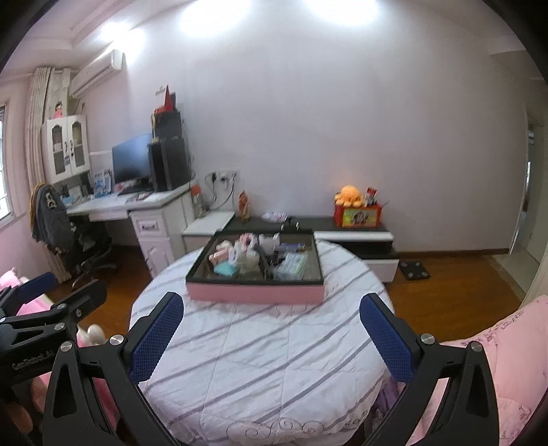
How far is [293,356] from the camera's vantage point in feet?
0.963

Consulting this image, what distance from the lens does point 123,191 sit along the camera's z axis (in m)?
1.575

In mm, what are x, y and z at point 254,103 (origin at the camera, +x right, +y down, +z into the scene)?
(-111, -969, 1333)

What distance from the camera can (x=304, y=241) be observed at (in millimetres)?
596

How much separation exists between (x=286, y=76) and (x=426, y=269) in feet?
6.461

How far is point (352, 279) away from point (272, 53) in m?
1.617

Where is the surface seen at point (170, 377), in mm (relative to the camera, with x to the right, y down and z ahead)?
(-156, 223, 250)

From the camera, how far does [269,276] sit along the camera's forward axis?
17.01 inches

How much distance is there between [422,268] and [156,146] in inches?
92.29

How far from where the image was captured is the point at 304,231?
592 mm

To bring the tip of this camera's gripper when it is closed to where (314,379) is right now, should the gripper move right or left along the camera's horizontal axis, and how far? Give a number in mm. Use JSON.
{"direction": "right", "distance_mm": 64}

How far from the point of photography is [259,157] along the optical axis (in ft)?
4.981

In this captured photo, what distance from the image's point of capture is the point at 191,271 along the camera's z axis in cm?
43.8

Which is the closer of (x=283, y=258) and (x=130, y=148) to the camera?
(x=283, y=258)

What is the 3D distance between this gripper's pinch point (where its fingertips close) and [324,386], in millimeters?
222

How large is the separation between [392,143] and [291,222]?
3.326ft

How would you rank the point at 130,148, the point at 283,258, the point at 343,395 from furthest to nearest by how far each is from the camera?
the point at 130,148 > the point at 283,258 > the point at 343,395

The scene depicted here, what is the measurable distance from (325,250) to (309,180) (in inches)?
42.59

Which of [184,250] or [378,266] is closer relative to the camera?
[378,266]

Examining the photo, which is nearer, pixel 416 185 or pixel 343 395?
pixel 343 395

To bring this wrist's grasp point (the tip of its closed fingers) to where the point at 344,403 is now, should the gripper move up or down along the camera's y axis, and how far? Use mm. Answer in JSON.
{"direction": "down", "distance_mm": 194}

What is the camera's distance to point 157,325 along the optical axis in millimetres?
79

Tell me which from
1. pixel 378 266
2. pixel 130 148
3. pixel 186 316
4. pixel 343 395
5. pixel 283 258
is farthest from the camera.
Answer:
pixel 130 148

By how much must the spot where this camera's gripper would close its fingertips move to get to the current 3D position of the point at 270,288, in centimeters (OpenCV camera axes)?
(0.0, 6.4, 26.4)

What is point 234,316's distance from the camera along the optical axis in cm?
38.3

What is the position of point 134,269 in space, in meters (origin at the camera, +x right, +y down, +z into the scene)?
(-1.337, 0.334, 1.763)

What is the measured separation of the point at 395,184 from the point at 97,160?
298.6 centimetres
